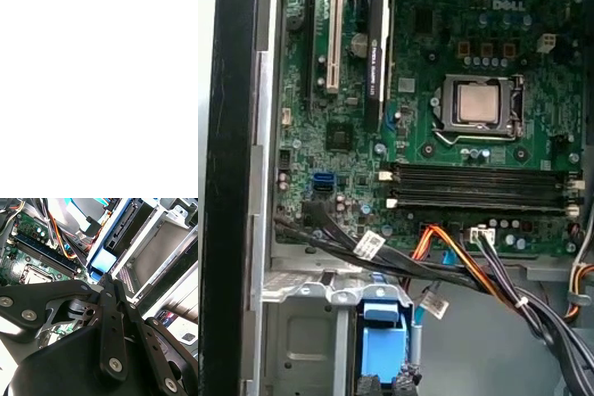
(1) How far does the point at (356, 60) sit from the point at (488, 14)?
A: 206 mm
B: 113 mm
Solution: B
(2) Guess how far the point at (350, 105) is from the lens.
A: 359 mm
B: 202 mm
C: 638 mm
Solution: A
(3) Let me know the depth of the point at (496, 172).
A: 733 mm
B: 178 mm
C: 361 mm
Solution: C
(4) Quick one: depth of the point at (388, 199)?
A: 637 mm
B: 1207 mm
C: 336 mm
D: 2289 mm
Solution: C
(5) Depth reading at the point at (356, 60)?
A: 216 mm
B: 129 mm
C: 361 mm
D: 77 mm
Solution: C
